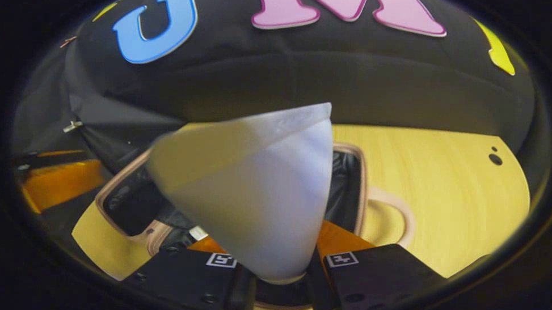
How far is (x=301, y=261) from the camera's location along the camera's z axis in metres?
0.07

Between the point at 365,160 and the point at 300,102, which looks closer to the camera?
the point at 365,160

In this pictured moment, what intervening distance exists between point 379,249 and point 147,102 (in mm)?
626

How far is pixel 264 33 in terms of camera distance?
251 millimetres

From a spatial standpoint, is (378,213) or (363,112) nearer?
(378,213)

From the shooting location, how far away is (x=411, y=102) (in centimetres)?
27.7

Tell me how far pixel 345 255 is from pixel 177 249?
9.0cm

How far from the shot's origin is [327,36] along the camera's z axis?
0.746ft

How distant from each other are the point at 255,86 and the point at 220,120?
21.0 centimetres

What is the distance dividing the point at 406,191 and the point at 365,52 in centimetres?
29.6

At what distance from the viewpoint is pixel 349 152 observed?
24.4 centimetres

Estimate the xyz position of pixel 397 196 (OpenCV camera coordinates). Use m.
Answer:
(0.189, 0.073, 0.207)

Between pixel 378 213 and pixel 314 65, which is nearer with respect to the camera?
pixel 378 213

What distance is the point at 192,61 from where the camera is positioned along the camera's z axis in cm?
33.7

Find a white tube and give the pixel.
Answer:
(255, 195)

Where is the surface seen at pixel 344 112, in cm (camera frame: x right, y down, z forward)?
(16.5, -11.7, 38.0)

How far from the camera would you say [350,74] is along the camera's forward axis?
0.940 ft

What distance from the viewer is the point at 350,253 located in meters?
0.07
